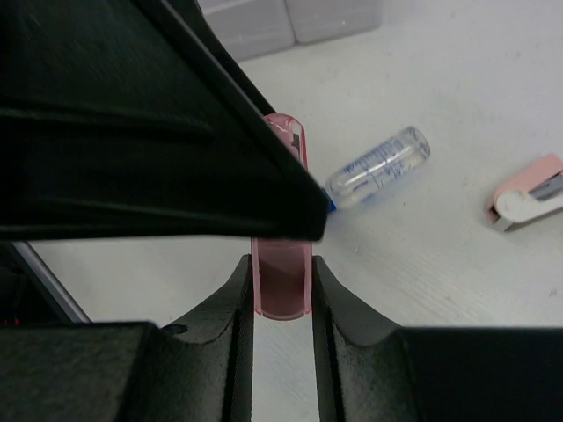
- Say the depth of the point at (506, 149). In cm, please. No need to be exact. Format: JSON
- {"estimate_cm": 29}
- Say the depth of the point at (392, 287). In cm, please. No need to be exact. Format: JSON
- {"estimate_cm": 28}
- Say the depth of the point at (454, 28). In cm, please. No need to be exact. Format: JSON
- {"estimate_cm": 34}
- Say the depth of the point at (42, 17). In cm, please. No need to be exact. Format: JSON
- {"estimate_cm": 6}
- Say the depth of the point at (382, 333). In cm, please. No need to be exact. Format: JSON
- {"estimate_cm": 7}
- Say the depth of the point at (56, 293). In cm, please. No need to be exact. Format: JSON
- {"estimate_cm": 35}
